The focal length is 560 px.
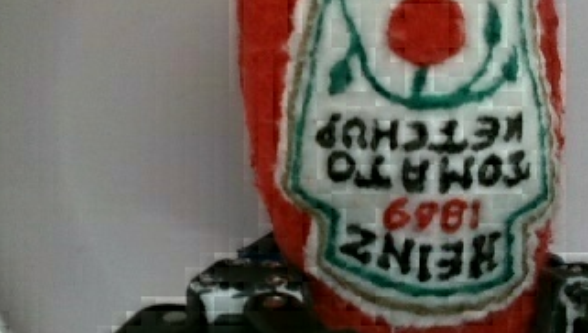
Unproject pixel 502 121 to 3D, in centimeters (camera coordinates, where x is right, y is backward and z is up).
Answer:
(4.4, -12.1, 1.0)

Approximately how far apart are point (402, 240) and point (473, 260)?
0.017 meters

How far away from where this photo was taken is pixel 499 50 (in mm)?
118

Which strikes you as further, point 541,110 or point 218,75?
point 218,75

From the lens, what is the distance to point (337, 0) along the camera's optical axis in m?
0.116

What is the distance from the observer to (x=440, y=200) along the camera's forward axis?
0.124 metres

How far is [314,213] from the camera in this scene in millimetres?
127

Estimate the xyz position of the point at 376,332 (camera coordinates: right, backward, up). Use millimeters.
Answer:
(19, -132, -38)

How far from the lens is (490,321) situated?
133 mm

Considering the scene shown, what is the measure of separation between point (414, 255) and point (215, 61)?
0.092 m

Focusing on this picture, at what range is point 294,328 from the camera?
102 mm

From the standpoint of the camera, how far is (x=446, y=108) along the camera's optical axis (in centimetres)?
12.0

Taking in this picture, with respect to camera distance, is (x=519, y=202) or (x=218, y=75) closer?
(x=519, y=202)

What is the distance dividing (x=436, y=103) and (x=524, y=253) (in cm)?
4.1

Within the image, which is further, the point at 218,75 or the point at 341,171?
the point at 218,75

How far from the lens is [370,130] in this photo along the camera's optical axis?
0.396 feet

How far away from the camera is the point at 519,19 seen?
0.118 metres

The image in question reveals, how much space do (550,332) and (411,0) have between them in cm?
7.8

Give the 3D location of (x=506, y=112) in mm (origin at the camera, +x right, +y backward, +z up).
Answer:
(45, -121, 11)

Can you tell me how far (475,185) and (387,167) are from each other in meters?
0.019
